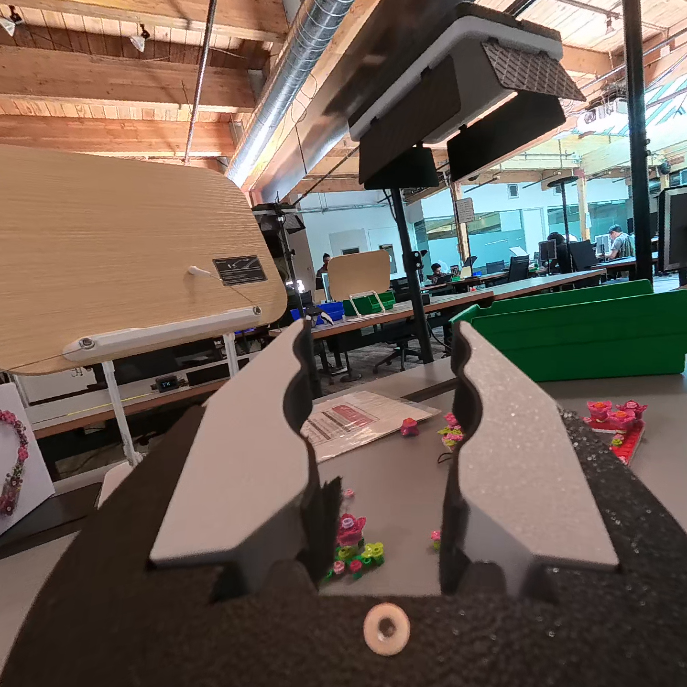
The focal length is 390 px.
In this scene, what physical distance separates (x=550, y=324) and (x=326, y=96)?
4.098 metres

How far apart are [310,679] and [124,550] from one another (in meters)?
0.038

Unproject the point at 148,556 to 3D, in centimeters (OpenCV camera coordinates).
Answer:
(-3.0, 3.4, 6.3)

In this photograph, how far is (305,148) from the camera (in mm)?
4549

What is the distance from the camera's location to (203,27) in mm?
3206

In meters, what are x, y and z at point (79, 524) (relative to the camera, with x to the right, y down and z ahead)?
(-0.251, 0.177, 0.393)

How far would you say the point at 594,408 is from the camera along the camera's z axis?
1.088 feet

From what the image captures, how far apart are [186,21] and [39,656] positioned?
4.029 m

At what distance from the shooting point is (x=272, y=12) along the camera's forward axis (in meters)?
3.313

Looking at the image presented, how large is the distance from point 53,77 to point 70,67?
177mm

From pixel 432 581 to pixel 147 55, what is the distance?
5087mm

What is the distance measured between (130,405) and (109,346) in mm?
1276

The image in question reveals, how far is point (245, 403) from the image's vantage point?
95 millimetres

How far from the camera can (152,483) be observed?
0.076 metres

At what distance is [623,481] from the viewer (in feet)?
0.223

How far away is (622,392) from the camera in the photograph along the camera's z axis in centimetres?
41.1

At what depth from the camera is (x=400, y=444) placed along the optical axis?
1.335 feet

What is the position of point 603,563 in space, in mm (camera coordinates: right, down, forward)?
(42, 35, 55)
